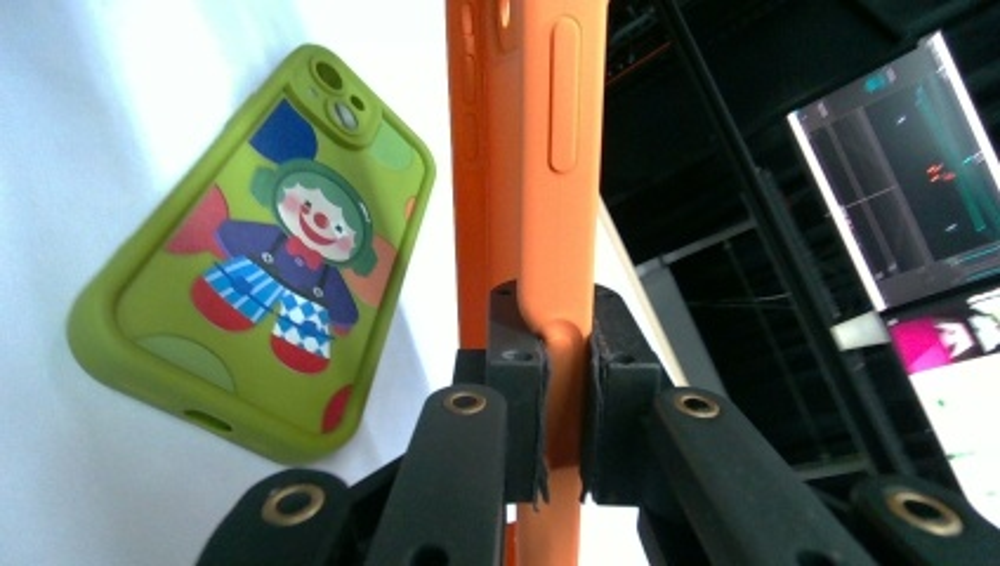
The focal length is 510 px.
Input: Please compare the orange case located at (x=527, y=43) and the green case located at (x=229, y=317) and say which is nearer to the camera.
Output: The orange case.
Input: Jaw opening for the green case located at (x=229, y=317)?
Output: 7.5 cm.
